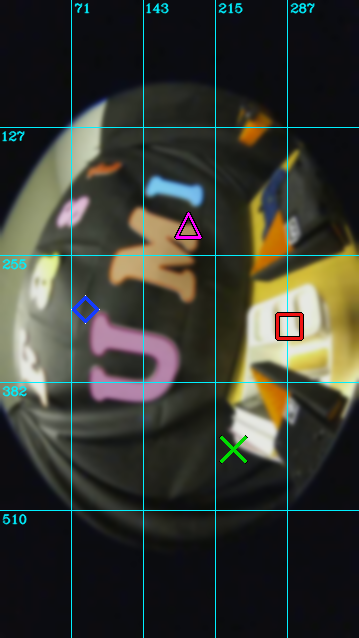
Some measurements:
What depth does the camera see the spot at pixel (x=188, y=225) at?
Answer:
49.3cm, roughly.
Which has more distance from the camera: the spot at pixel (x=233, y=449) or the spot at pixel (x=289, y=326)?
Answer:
The spot at pixel (x=233, y=449) is the more distant one.
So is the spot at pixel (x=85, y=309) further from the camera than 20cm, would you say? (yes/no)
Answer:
yes
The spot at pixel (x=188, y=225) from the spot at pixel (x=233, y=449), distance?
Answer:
About 90.0cm apart.
